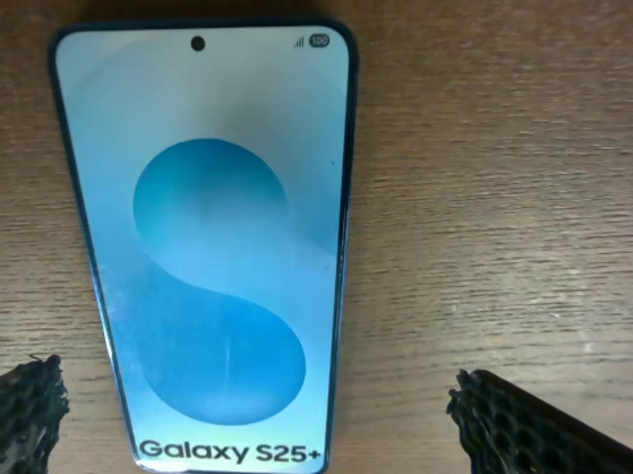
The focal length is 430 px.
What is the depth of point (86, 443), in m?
0.17
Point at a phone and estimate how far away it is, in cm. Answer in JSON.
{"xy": [206, 104], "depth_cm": 10.7}
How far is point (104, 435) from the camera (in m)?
0.17
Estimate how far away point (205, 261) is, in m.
0.13
